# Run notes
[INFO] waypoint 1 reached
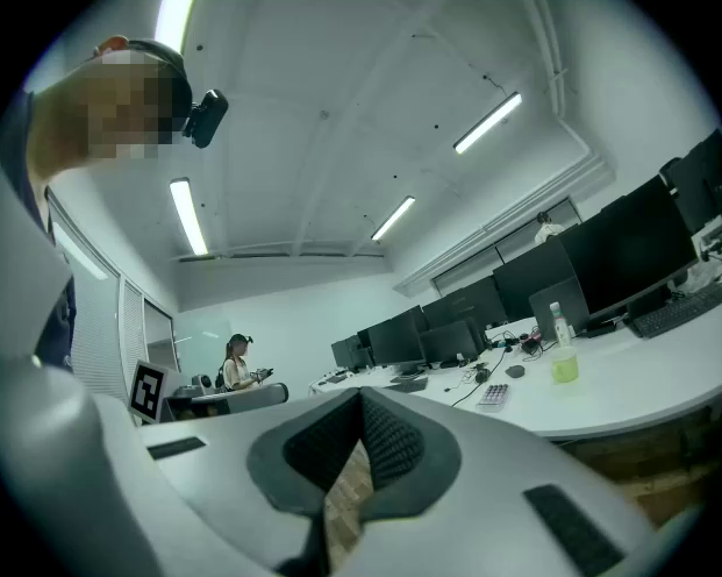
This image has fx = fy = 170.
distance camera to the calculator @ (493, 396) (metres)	0.45
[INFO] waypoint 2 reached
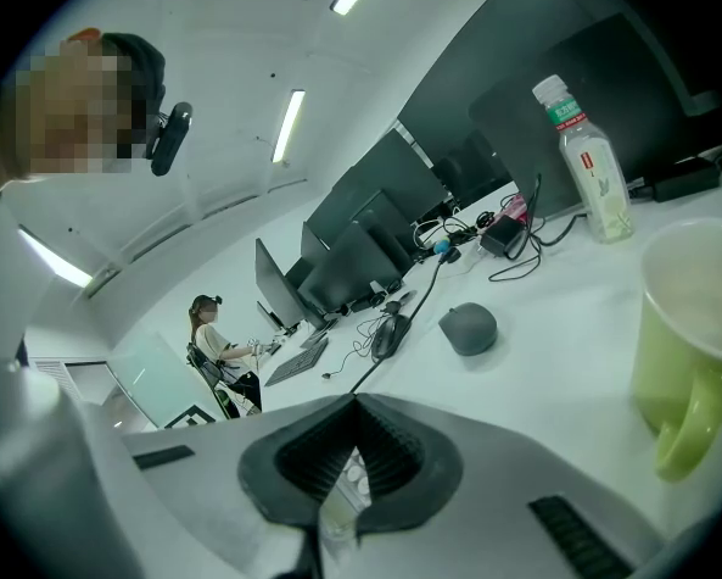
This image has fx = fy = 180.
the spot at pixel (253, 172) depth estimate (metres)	2.79
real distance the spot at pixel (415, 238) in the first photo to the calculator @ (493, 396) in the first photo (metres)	4.11
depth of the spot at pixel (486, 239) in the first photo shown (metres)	2.91
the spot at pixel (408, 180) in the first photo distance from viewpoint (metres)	2.92
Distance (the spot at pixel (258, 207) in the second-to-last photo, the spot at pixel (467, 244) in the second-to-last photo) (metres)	3.80
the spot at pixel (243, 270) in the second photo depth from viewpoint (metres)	2.69
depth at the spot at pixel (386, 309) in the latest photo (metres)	0.44
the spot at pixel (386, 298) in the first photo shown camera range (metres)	4.29
